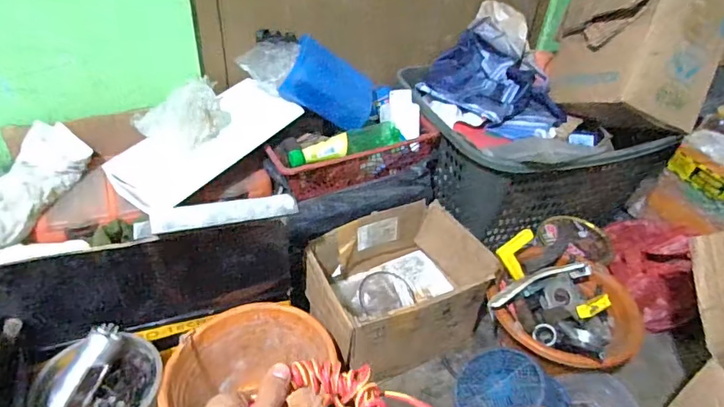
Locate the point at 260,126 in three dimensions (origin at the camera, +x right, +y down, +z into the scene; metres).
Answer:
(-0.190, -0.146, 0.918)

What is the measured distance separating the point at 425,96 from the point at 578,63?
32.6 cm

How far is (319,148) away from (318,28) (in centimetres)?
30.3

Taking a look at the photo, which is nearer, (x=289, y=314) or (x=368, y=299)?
(x=289, y=314)

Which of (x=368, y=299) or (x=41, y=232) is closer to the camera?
(x=41, y=232)

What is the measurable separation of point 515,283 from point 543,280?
49mm

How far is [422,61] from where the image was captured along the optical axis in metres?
1.18

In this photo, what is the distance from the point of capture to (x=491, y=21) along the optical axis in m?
1.12

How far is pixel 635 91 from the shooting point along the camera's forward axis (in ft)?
2.99

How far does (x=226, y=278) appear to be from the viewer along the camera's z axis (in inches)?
31.15

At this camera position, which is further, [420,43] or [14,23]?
[420,43]

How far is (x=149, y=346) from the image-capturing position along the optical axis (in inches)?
29.43

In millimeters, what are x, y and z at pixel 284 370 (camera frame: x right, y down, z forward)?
(-59, 126, 368)

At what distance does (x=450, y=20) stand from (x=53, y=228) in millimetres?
922

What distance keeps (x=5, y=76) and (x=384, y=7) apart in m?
0.73

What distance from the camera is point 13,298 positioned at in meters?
0.66

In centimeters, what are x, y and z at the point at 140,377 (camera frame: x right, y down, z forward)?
(-33.4, 26.2, 73.4)

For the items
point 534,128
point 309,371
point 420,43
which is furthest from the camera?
point 420,43

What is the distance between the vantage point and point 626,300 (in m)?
0.86

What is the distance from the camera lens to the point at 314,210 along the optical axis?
931 mm

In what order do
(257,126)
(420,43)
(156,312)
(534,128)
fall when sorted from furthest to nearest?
(420,43)
(534,128)
(257,126)
(156,312)

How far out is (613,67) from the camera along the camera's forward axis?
3.089 ft

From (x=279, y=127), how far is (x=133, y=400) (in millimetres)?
513
